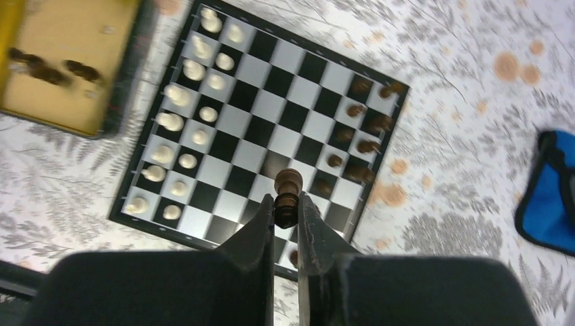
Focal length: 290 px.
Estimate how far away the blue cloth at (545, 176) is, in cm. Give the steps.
Actual size ~ 16.3 cm
Opposite edges: (545, 132), (545, 246)
Size in pixels = 246 - 132 = 114 px
Distance = focal length * actual size / size in pixels = 290 * 16.3 / 114 = 41.5 cm
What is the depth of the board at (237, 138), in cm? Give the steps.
Actual size ~ 27.8 cm
Opposite edges: (152, 105), (370, 191)
Size in pixels = sqrt((370 - 152)**2 + (191 - 105)**2) = 234 px
Distance = focal length * actual size / size in pixels = 290 * 27.8 / 234 = 34.5 cm
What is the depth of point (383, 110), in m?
0.37
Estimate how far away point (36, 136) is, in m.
0.33
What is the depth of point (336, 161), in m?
0.35
